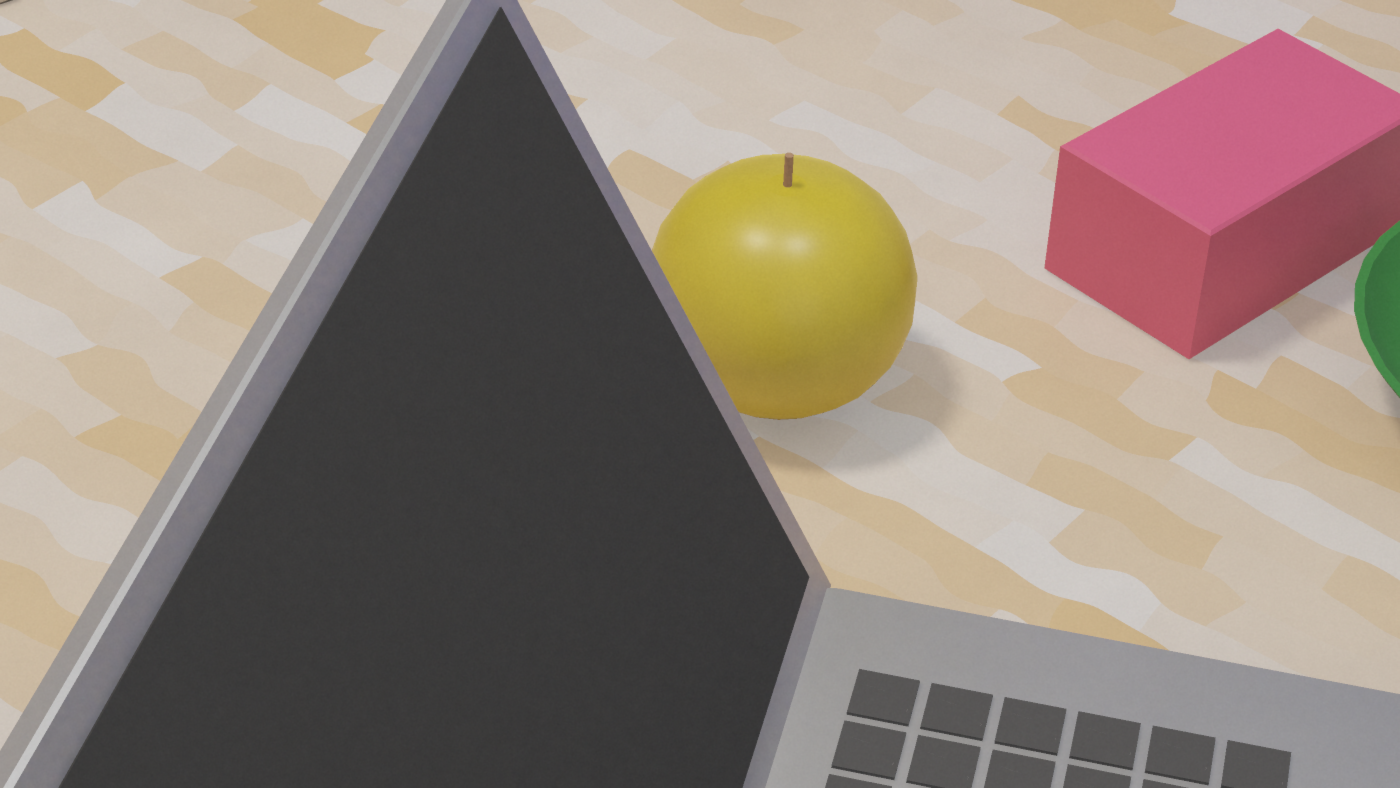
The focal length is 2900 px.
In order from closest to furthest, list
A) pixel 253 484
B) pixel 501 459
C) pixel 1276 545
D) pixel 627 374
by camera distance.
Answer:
pixel 253 484
pixel 501 459
pixel 627 374
pixel 1276 545

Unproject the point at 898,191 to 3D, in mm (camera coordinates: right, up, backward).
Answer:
(64, 65, -934)

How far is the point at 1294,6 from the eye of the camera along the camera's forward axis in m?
1.027

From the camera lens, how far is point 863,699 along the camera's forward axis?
74.0 cm

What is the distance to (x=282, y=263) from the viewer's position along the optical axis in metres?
0.895

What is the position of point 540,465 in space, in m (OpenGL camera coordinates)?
(-0.036, -0.016, -0.648)

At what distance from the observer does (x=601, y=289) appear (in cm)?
69.1

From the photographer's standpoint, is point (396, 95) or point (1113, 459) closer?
point (396, 95)

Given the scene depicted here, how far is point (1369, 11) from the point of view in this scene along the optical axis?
3.366 ft

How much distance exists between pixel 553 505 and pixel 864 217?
19.4 centimetres

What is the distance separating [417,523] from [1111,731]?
0.220m

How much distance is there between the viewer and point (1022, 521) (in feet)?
2.668

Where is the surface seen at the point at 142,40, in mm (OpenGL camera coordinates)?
(-190, 121, -989)

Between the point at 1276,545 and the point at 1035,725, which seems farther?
the point at 1276,545

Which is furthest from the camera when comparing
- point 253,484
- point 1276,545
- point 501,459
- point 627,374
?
point 1276,545

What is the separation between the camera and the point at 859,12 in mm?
1016

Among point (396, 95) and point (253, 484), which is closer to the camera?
point (253, 484)

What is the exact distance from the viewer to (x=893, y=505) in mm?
817

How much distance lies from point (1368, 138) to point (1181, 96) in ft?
0.190

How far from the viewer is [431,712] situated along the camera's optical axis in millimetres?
588

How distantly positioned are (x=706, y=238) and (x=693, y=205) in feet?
0.049

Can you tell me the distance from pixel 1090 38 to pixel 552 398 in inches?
16.02

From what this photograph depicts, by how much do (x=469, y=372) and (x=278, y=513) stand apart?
0.277 feet
